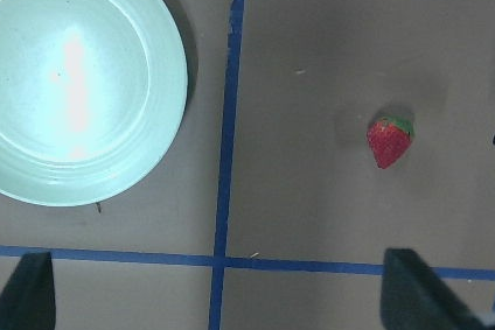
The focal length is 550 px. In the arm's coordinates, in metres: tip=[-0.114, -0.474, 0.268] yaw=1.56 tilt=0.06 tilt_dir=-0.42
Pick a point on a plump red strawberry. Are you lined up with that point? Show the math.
Plump red strawberry: at (390, 137)
Spot straight below the gripper: (207, 91)
Offset right in the image ≈ 0.132 m
Offset up in the image ≈ -0.031 m
Image right, in the arm's axes = (cos(yaw), sin(yaw)) = (cos(1.56), sin(1.56)) = (0.011, 1.000)
Image up, in the arm's axes = (-sin(yaw), cos(yaw)) = (-1.000, 0.011)
Move = offset right × image right + offset up × image up = 0.132 × (0.011, 1.000) + (-0.031) × (-1.000, 0.011) = (0.032, 0.132) m
Goal = tip + move = (-0.114, -0.474) + (0.032, 0.132) = (-0.082, -0.342) m
Length of the move = √(0.032² + 0.132²) = 0.136 m
Lined up (within 0.02 m)? 0.136 ≥ 0.02, so no
